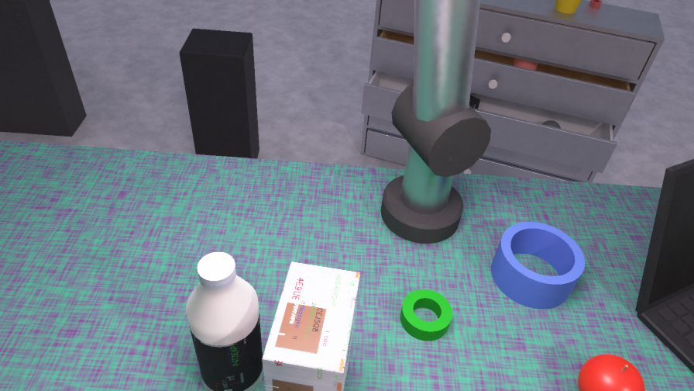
Measured point to point, the bottle at pixel (225, 326) and the box at pixel (311, 330) are 81mm apart.
The bottle at pixel (225, 326) is at a depth of 442mm.
For the box at pixel (311, 330) versus the spot at (339, 42), the deeper object is the spot at (339, 42).
Measured from the camera, the spot at (618, 166) is 2125mm away.
